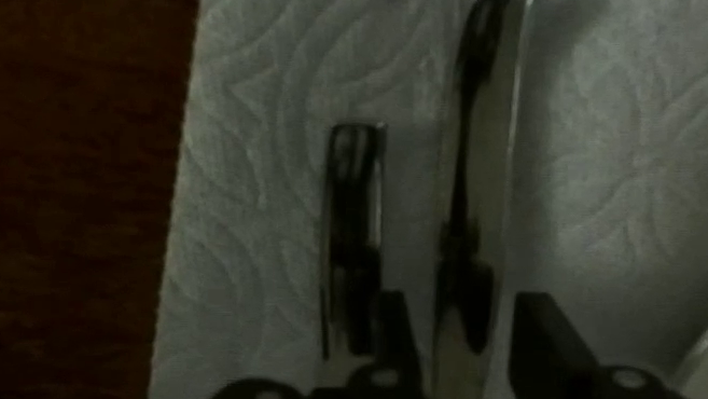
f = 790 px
Query: Any idea how far the point at x=45, y=180 is from the shorter handle @ x=351, y=215?
Result: 6.0 cm.
Query: How much distance separates the camera from the longer handle @ x=482, y=129?
Result: 15.9 cm.
Query: Please tell me the depth of the point at x=169, y=183 as seen from the camera.
Result: 15.5 cm.
Query: Is the shorter handle @ x=351, y=215 at less than 20 cm from the camera?
Result: Yes.
